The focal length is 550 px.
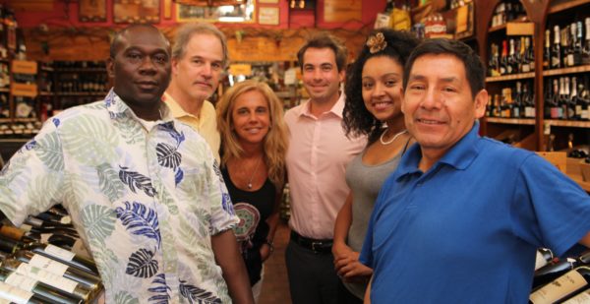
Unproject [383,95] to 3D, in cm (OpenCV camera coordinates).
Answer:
(34, -22, 211)

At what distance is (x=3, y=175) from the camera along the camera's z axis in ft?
4.63

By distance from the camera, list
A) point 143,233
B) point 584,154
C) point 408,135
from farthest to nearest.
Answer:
point 584,154
point 408,135
point 143,233

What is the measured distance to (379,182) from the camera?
2.00m

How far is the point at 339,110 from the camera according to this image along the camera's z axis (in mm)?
2707

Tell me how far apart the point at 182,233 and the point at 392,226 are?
608 mm

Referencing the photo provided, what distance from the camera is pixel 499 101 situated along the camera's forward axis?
576 cm

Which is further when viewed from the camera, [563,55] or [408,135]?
[563,55]

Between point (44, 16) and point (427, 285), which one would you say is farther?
point (44, 16)

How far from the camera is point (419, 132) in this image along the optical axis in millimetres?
1412

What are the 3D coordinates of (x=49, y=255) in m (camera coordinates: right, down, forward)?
(-0.71, 0.30, 1.59)

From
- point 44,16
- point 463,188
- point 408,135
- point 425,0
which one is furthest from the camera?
point 44,16

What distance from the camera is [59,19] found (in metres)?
9.40

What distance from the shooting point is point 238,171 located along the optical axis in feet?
8.57

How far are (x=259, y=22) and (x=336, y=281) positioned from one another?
7.85 metres

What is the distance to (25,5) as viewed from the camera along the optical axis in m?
9.27

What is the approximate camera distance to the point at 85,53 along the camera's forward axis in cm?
916

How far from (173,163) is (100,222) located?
0.87 ft

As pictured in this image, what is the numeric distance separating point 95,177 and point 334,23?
28.9 feet

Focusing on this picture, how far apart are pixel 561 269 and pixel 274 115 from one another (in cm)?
146

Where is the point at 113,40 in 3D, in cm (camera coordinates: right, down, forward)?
(-54, -33, 164)

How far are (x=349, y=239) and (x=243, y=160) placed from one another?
28.3 inches

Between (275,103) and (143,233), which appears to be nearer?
(143,233)
